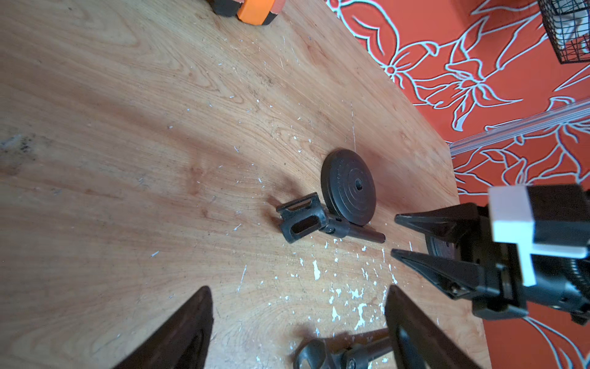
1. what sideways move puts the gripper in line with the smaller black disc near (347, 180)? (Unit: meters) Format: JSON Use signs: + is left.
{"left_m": -0.071}
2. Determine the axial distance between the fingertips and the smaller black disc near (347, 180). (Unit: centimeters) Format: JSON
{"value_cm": 20.6}
